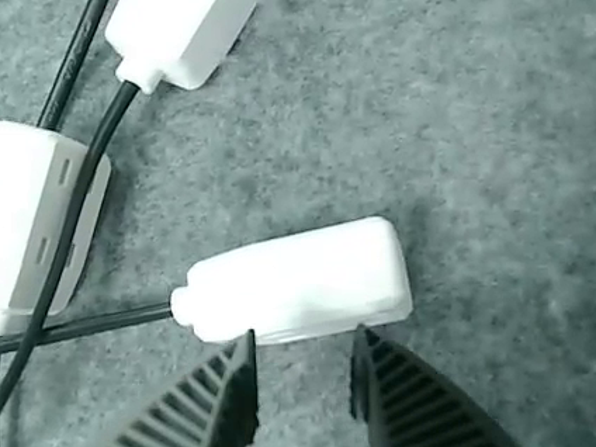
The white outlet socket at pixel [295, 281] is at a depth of 0.138 metres.
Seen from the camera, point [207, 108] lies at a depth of 0.186 metres.
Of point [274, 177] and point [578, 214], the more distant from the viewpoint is point [274, 177].
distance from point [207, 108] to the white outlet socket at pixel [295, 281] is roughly 0.072 metres
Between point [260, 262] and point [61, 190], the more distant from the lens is point [61, 190].
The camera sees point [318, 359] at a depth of 0.160 metres.
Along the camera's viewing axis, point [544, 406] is 0.144 metres out.
